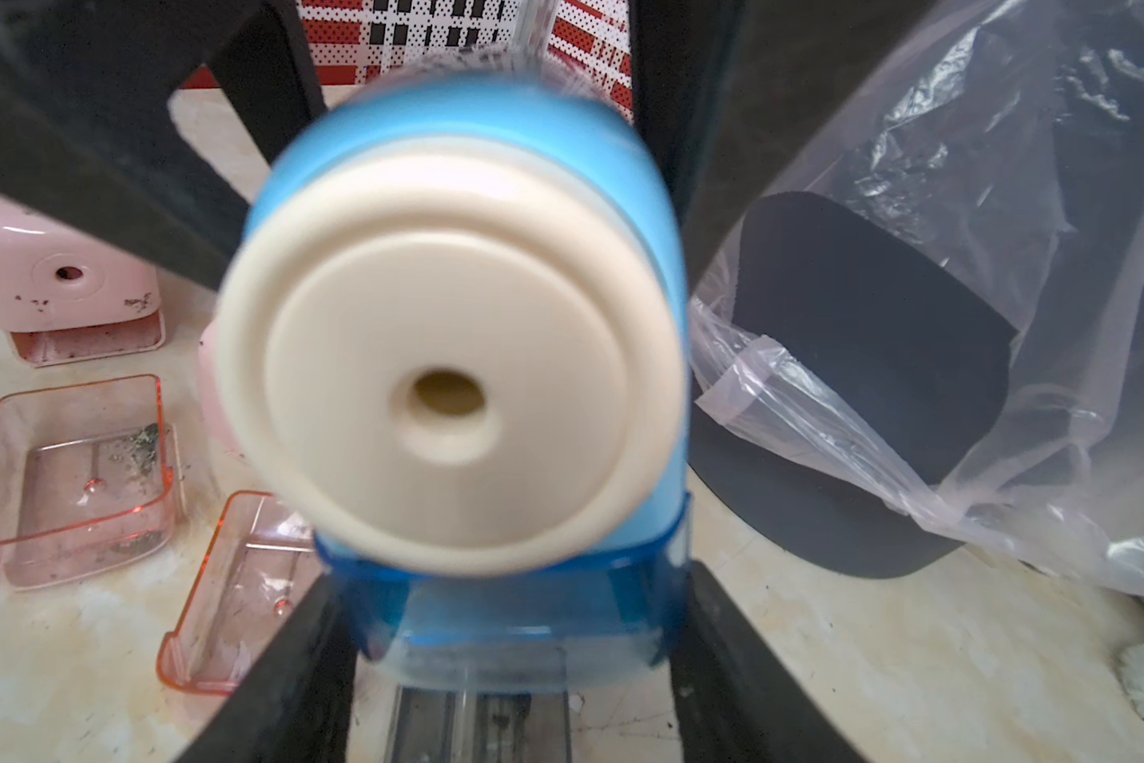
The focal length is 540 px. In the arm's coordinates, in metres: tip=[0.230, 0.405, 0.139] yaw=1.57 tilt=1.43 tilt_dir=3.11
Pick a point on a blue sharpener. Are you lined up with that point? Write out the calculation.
Blue sharpener: at (455, 372)
Where the gripper would land, going straight down: (510, 610)
Error right in the picture ≈ -0.021 m
Error up in the picture ≈ -0.006 m, after correcting for the viewing angle (in raw pixels, the point is above the landing spot)
Picture right, in the arm's axes = (cos(yaw), sin(yaw)) = (cos(1.57), sin(1.57)) = (0.001, 1.000)
Picture up, in the arm's axes = (-sin(yaw), cos(yaw)) = (-1.000, 0.001)
Move = error right × picture right + error up × picture up = -0.021 × (0.001, 1.000) + (-0.006) × (-1.000, 0.001) = (0.006, -0.021) m
Goal = tip + move = (0.230, 0.405) + (0.006, -0.021) = (0.236, 0.384) m
Length of the move = √(0.006² + (-0.021)²) = 0.022 m
Lined up (within 0.02 m)? 0.022 ≥ 0.02, so no
